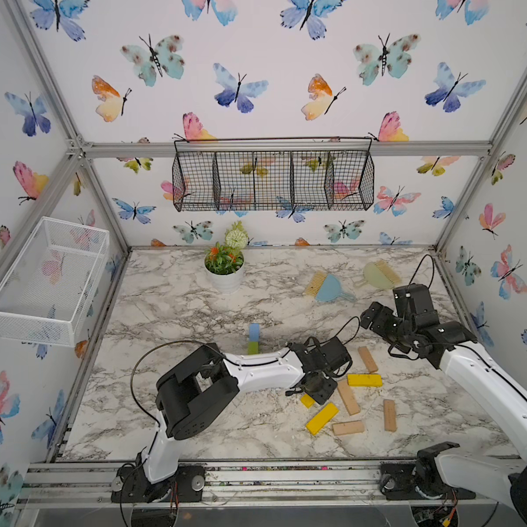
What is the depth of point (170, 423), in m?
0.492
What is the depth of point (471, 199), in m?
1.075
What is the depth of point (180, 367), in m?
0.521
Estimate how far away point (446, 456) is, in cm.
63.0
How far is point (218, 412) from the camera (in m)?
0.499
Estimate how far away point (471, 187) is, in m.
1.043
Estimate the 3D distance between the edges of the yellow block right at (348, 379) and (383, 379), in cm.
9.5
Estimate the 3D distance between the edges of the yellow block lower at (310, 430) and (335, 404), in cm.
9.1
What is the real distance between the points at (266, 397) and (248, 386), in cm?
37.9
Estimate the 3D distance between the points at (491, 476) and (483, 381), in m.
0.155
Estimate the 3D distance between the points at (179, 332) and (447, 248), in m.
1.006
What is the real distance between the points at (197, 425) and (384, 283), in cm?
83.4
